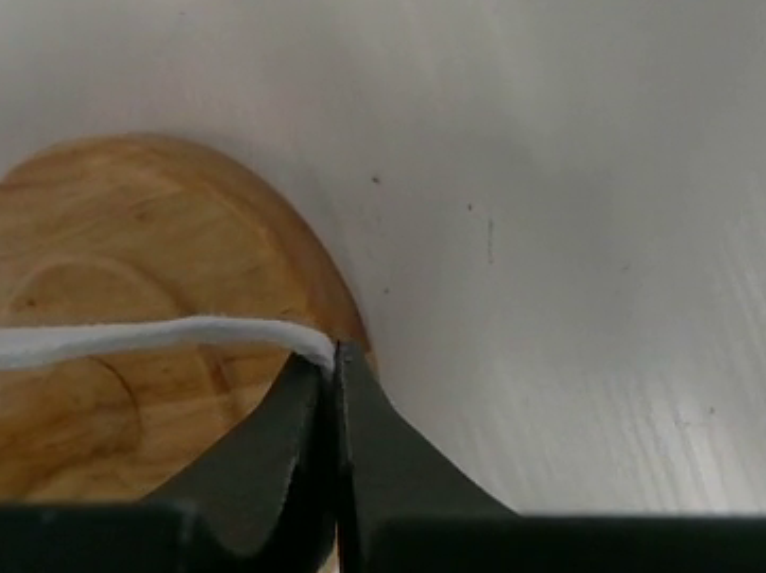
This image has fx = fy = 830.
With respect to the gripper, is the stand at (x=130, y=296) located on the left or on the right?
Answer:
left
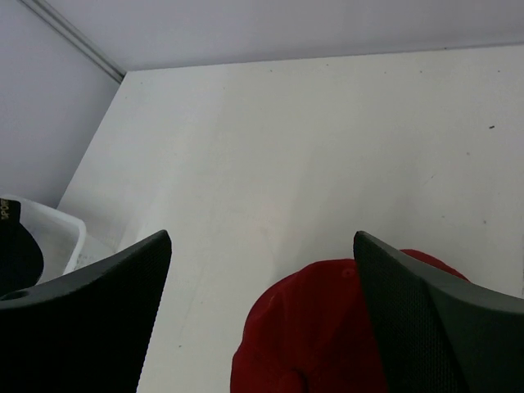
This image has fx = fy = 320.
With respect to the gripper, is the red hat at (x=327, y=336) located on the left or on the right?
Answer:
right
